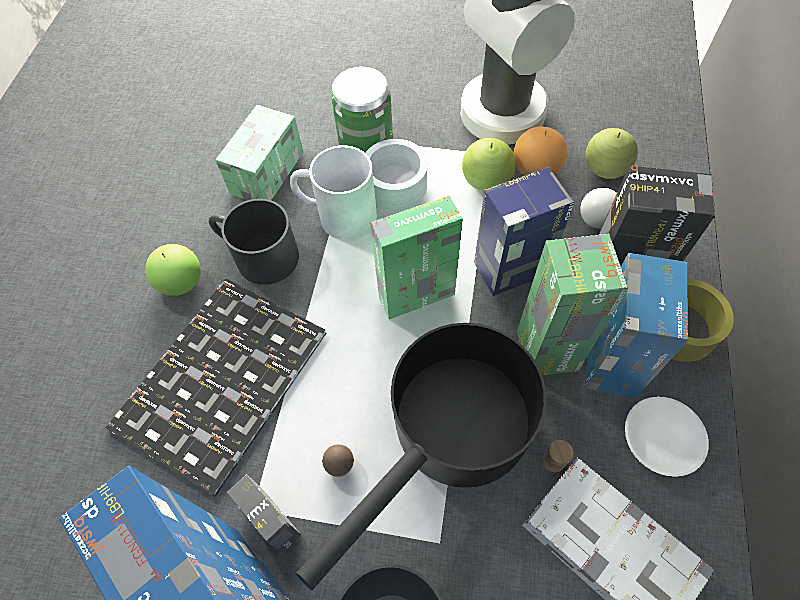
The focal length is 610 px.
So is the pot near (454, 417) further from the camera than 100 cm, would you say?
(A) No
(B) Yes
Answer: A
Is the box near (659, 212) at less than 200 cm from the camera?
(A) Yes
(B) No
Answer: A
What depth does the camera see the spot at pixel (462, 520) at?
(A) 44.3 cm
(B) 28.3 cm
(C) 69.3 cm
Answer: C
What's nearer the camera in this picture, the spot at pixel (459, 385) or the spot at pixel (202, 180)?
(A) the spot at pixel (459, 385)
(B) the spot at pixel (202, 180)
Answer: A
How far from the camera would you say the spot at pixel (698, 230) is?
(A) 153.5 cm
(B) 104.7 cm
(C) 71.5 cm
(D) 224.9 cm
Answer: C
